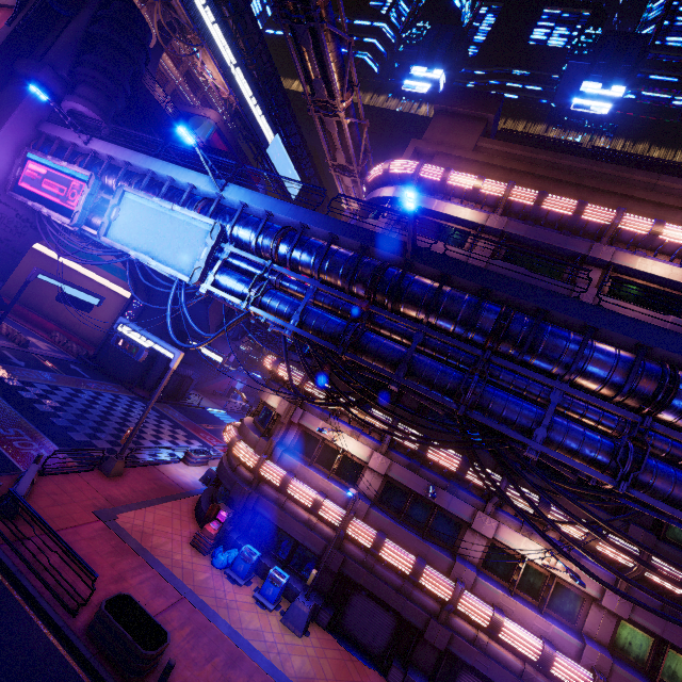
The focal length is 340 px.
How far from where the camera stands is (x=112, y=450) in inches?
824

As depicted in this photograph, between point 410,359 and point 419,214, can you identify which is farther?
point 419,214

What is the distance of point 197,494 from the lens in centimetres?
2052

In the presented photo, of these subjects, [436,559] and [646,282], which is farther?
[646,282]

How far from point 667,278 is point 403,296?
495 inches

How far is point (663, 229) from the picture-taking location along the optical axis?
610 inches

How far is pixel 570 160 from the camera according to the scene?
65.6 feet

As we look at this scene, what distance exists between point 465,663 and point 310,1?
28.5 m

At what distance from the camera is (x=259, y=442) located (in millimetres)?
17484

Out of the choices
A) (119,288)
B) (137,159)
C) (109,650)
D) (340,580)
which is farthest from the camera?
(119,288)

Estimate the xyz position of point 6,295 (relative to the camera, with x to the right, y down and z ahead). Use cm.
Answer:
(-3873, -525, 3953)

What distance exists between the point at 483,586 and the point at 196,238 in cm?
1949

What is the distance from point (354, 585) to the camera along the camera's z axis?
50.3 ft

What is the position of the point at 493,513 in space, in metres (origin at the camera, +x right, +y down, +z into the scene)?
(6.63, 7.46, 14.78)

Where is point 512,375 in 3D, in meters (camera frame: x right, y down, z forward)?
(6.47, 1.31, 12.91)

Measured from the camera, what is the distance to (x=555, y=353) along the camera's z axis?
451 inches

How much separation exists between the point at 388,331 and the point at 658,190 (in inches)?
689

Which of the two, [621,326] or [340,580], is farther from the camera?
[340,580]

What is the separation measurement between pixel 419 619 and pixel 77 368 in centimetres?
3501

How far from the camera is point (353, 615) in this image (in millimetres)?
15234

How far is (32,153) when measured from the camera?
2039 cm

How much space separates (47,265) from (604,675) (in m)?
56.3

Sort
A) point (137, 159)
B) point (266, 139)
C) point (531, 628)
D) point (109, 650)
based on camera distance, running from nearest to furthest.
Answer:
point (109, 650) → point (531, 628) → point (137, 159) → point (266, 139)
